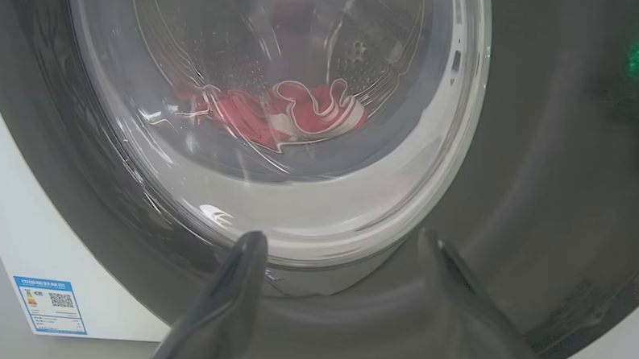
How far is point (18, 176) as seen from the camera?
414mm

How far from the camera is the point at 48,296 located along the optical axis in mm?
518

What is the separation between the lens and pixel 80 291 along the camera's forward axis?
0.514 m

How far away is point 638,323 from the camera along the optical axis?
0.721 meters

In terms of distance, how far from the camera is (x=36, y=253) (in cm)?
47.5

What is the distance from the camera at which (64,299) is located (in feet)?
1.713
